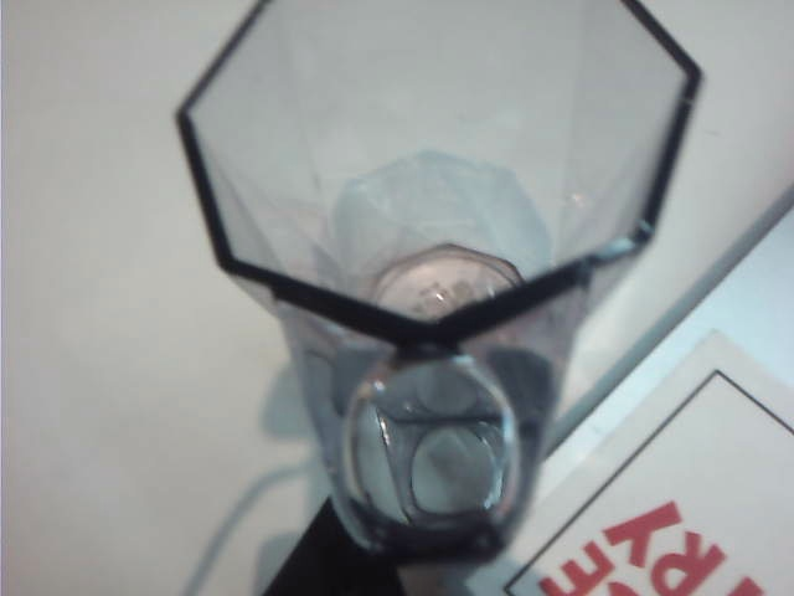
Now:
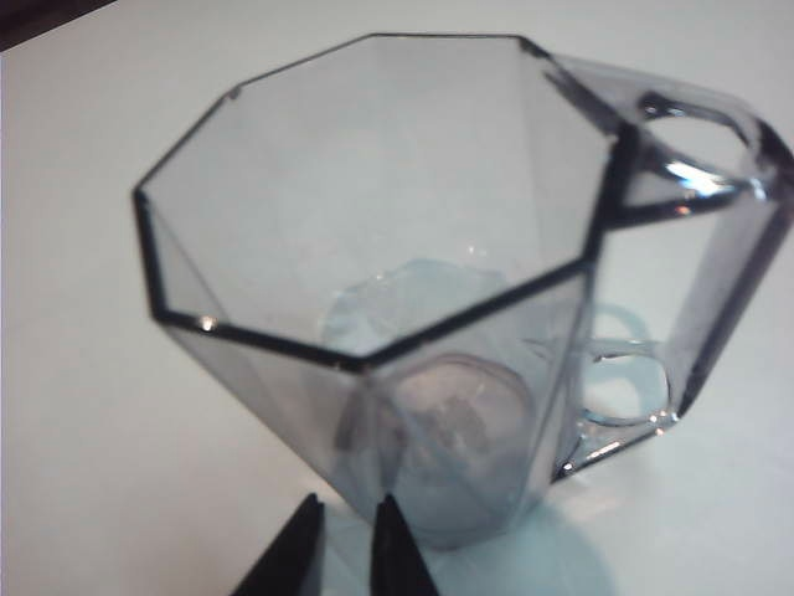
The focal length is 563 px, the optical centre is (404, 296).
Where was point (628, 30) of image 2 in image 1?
out of view
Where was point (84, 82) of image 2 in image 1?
out of view
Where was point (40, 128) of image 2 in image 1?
out of view
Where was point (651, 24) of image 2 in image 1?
out of view
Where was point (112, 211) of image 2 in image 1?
out of view
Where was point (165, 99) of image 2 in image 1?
out of view
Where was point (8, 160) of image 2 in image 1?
out of view
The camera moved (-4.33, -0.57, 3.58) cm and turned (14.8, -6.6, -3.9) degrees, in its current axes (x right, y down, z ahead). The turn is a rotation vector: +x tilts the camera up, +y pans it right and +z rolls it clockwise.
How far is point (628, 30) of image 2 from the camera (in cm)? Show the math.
Match in image 1: out of view, so can't triangulate
Depth by eye ≈ 29.5 cm
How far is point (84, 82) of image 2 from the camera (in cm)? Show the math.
Match in image 1: out of view, so can't triangulate
Depth by eye ≈ 38.6 cm
